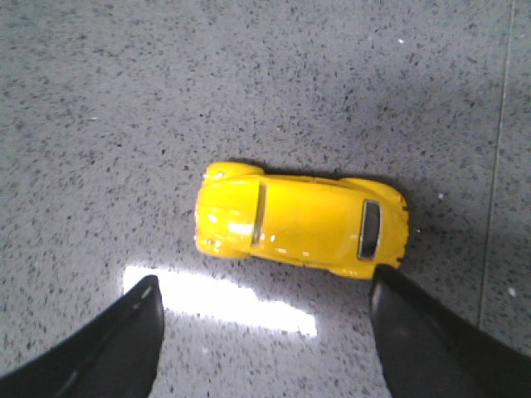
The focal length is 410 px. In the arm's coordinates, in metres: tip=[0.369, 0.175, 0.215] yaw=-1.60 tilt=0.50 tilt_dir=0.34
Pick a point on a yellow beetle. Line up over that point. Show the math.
Yellow beetle: at (343, 225)
Going straight down, the gripper lands at: (309, 269)
Error right in the image ≈ 0.019 m
Error up in the image ≈ 0.022 m
Image right, in the arm's axes = (cos(yaw), sin(yaw)) = (cos(-1.60), sin(-1.60)) = (-0.029, -1.000)
Image up, in the arm's axes = (-sin(yaw), cos(yaw)) = (1.000, -0.029)
Move = error right × image right + error up × image up = 0.019 × (-0.029, -1.000) + 0.022 × (1.000, -0.029) = (0.021, -0.020) m
Target = tip + move = (0.369, 0.175) + (0.021, -0.020) = (0.390, 0.155) m
Distance to move = √(0.021² + (-0.020)²) = 0.029 m
Lined up before the move (within 0.02 m)? 0.029 ≥ 0.02, so no
